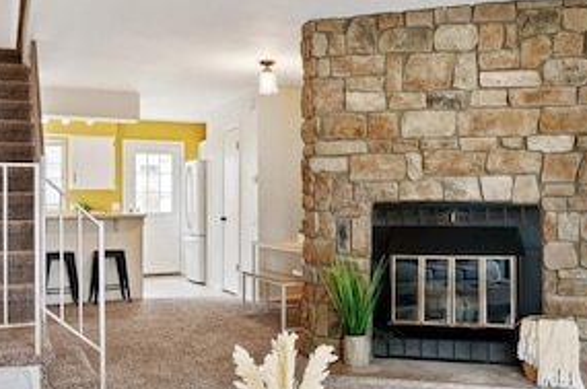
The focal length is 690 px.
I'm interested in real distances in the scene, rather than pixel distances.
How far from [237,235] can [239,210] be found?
310 mm

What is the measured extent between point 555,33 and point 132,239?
5.10m

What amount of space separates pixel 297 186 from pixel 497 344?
340 cm

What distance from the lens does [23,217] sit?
480cm

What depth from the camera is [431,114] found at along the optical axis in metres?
4.42

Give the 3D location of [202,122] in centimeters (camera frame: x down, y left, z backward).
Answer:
(-106, 130, -1037)

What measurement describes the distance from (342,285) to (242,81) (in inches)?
131

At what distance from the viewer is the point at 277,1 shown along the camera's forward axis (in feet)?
14.2

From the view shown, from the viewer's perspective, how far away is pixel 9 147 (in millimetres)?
5203

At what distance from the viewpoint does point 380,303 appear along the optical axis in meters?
4.53

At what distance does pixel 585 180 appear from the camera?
4.14 m

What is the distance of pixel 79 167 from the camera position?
31.5 ft

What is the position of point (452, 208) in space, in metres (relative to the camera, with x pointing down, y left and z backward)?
(0.09, -1.04, -4.41)

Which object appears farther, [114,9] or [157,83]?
[157,83]

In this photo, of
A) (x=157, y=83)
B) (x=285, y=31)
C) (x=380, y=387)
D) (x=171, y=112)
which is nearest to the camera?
(x=380, y=387)

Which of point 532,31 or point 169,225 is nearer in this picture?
point 532,31

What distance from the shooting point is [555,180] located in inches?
165

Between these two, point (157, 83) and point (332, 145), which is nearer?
point (332, 145)

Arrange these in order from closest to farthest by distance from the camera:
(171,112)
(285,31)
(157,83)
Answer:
(285,31) → (157,83) → (171,112)

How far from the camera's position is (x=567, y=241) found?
4.16m

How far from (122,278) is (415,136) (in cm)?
428

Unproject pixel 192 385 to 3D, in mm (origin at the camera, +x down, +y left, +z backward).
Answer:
(1102, 567, -4018)

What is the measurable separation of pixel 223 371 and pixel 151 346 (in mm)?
987
